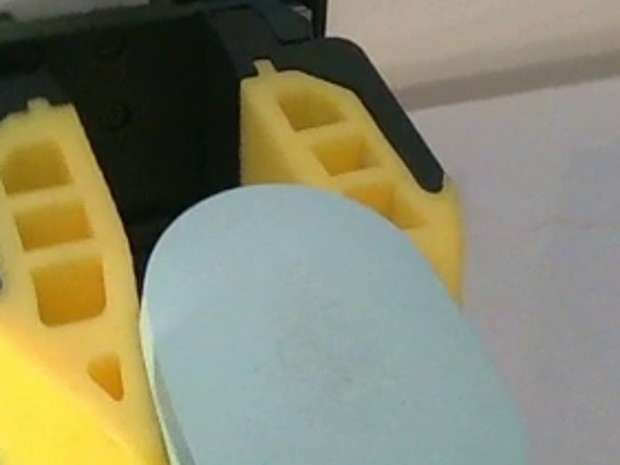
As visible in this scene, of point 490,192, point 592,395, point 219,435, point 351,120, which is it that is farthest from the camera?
point 490,192

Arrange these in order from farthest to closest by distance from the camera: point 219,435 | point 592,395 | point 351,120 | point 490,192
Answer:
1. point 490,192
2. point 592,395
3. point 351,120
4. point 219,435

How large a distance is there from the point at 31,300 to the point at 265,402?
0.125 ft

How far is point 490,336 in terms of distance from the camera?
56.8cm

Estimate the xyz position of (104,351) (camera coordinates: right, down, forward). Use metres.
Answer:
(-0.027, 0.016, 0.111)

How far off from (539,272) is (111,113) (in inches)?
19.26

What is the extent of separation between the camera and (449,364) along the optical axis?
0.339 feet

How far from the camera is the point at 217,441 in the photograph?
9.4cm

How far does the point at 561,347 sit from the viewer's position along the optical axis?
559mm

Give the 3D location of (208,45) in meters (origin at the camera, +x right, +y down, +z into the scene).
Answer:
(-0.020, -0.037, 0.170)

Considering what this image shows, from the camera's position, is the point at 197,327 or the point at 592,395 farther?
the point at 592,395

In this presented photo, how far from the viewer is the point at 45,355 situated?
0.358 feet

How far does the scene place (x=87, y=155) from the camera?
0.133 metres

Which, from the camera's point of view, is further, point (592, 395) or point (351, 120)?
point (592, 395)

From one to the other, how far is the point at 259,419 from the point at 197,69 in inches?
3.79

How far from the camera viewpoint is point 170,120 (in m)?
0.176

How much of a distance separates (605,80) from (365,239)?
764mm

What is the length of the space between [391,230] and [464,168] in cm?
61.4

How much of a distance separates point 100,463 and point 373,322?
3.9 centimetres

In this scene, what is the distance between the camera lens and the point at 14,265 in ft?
0.385

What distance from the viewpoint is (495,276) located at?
0.612 m

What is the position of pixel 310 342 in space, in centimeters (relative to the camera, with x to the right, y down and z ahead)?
(0.0, 1.3, 10.2)

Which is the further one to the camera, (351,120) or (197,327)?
(351,120)
